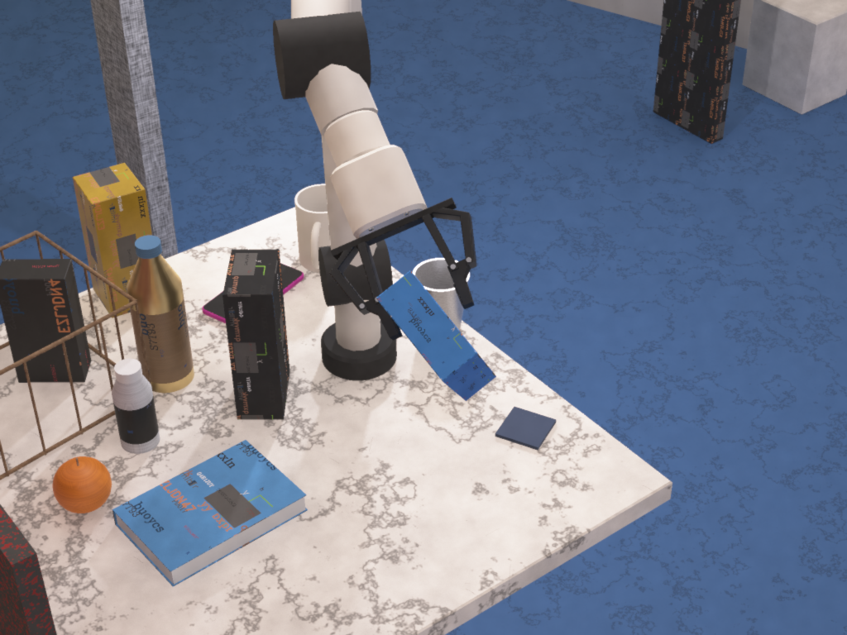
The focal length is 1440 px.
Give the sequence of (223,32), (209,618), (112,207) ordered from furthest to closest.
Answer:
(223,32) > (112,207) > (209,618)

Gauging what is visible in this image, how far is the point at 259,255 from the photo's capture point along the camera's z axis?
5.527ft

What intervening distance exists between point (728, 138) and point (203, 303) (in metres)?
2.20

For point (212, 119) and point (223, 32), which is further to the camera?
point (223, 32)

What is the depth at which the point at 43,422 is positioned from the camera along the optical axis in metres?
1.74

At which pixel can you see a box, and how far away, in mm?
(256, 333), 1656 mm

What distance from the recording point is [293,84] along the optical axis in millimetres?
1291

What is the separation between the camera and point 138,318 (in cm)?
170.4

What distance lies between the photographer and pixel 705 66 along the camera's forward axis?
12.020 ft

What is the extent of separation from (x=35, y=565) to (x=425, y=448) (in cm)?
67.5

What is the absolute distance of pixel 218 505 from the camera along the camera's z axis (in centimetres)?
158.6

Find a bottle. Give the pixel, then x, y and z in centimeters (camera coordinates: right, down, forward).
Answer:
(160, 318), at (-31.1, 0.1, 171.0)

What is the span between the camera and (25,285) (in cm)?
170.6

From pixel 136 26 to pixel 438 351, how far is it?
1900mm

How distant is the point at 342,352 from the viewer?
1781 millimetres

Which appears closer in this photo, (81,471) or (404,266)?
(81,471)

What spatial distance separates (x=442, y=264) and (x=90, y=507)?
55.2 cm

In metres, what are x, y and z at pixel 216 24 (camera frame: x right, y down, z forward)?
(-0.627, -0.887, 4.360)

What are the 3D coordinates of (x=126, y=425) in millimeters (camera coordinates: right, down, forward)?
(-342, 125, 1664)
